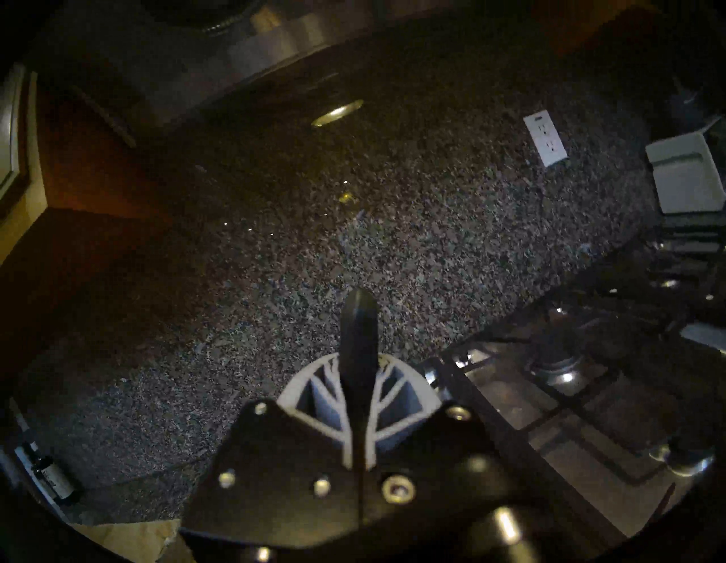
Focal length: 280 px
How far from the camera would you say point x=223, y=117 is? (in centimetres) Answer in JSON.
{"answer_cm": 46.5}
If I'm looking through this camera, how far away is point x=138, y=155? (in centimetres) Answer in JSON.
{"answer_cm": 44.7}
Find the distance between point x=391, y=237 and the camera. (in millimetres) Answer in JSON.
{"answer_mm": 523}
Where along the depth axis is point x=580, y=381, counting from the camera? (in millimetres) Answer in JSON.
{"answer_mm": 283}
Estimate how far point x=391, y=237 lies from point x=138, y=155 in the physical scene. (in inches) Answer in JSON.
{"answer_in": 19.8}
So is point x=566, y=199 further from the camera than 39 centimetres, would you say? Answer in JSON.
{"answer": true}
